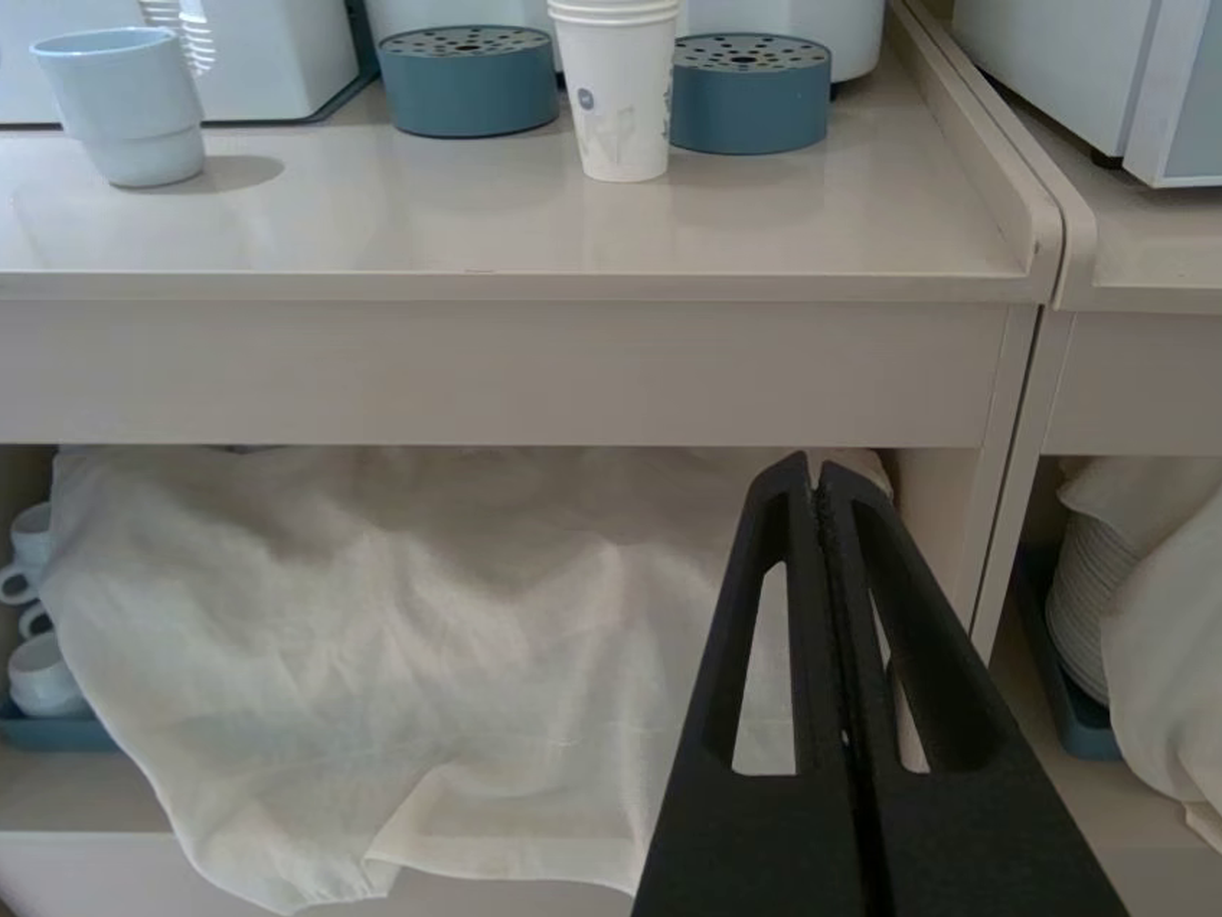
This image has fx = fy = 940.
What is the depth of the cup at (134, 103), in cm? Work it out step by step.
Physical size ≈ 7.3 cm
Endpoints: (62, 124), (193, 87)
Apparent size = √((193 − 62)² + (124 − 87)²) = 136 px
Distance = focal length × physical size ÷ apparent size = 940 × 7.3 ÷ 136 = 50.5 cm
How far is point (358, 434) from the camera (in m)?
0.52
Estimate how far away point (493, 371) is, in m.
0.49
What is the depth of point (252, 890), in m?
0.78
